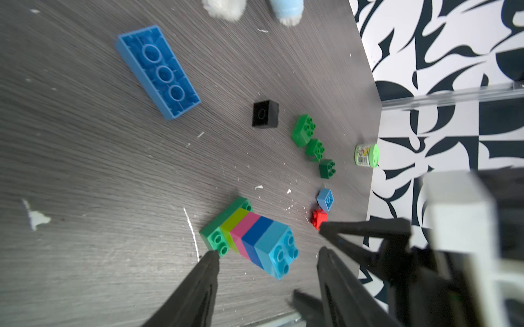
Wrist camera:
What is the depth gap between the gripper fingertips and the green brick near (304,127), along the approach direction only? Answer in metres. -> Around 0.244 m to go.
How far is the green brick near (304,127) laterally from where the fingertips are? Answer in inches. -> 2.6 in to the right.
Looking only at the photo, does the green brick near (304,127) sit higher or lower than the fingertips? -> The green brick near (304,127) is higher in the photo.
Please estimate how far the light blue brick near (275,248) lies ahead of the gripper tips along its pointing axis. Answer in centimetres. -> That'd be 4.6 cm.
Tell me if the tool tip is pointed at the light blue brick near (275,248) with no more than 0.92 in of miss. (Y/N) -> N
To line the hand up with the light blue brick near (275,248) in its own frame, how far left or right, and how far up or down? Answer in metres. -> Move the gripper 0.008 m to the right and 0.050 m down.
